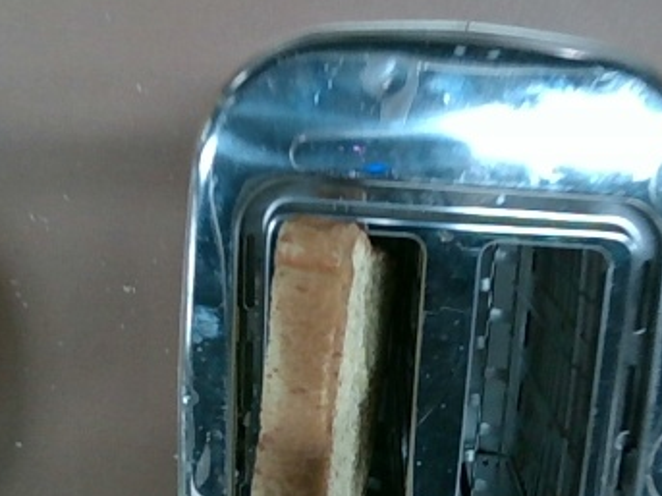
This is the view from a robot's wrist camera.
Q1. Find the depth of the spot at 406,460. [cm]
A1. About 22.2 cm.

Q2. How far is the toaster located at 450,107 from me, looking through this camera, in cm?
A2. 19.6 cm, roughly.

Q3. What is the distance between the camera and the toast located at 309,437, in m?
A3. Maybe 0.179 m.

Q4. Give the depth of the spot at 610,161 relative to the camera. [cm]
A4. 19.4 cm or so.

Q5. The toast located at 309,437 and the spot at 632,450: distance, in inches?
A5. That's roughly 4.1 in.

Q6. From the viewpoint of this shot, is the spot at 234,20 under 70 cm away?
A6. yes

